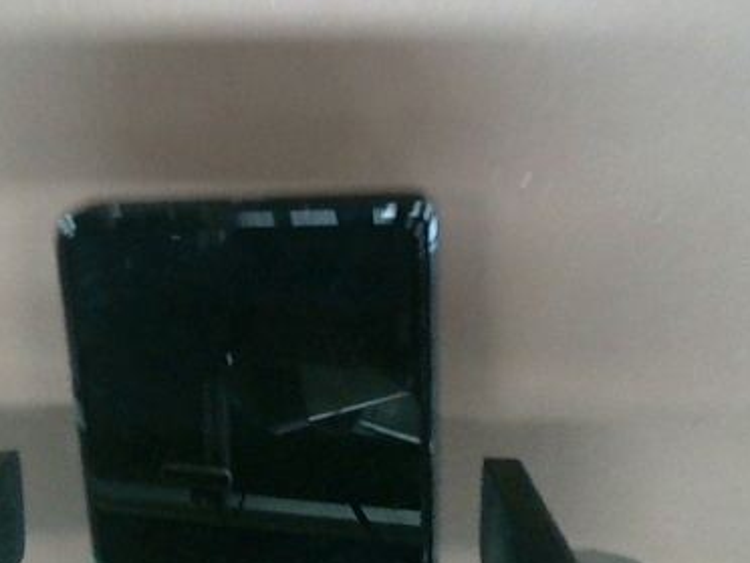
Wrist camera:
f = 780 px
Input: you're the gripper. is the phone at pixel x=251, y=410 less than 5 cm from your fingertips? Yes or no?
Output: yes
